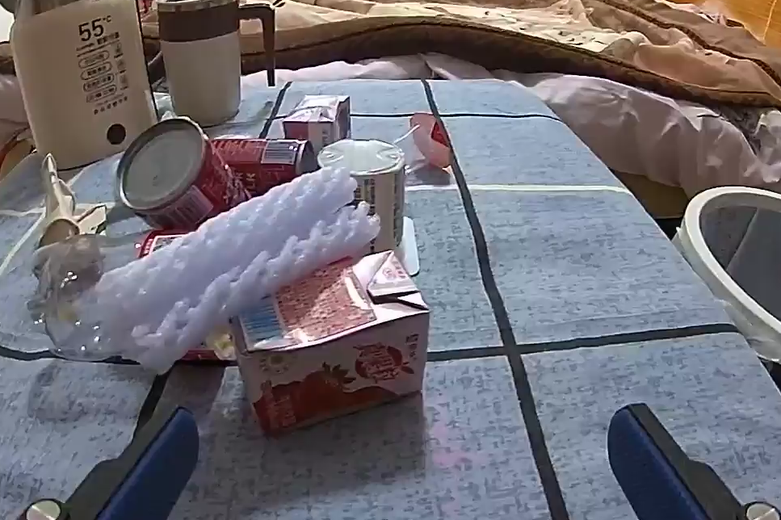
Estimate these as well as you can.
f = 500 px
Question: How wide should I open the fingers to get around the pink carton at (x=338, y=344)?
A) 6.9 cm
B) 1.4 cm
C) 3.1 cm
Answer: A) 6.9 cm

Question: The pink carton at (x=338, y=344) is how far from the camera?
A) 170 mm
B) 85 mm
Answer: A) 170 mm

